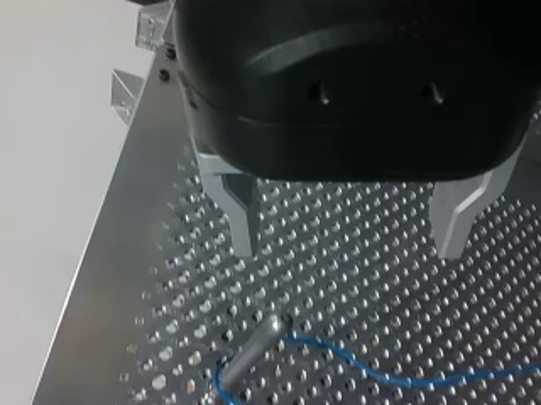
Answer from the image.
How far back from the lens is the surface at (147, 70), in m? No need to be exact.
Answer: Maybe 0.54 m.
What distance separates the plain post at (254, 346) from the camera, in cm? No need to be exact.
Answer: Around 26 cm.
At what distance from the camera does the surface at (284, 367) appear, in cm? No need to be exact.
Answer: Looks like 38 cm.
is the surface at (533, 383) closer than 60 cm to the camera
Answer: yep
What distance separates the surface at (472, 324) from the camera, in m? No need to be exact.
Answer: Around 0.45 m.
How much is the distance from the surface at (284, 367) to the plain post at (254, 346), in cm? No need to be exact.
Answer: My estimate is 13 cm.
